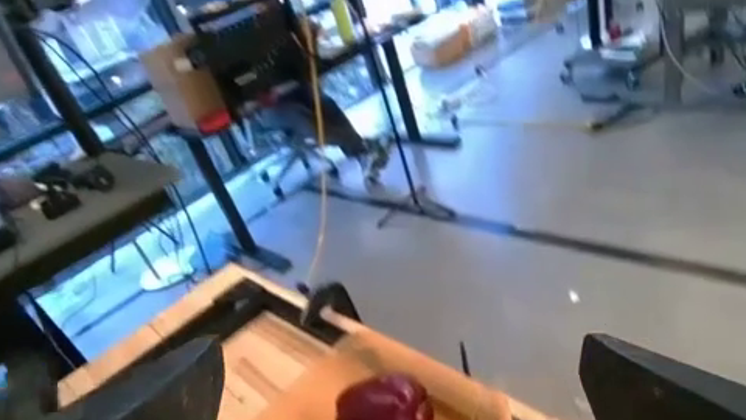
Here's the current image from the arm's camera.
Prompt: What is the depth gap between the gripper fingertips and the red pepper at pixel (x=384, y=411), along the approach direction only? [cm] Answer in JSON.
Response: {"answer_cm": 25.7}

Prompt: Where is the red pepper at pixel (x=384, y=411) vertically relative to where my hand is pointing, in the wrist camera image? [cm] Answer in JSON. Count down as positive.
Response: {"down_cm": 20.0}

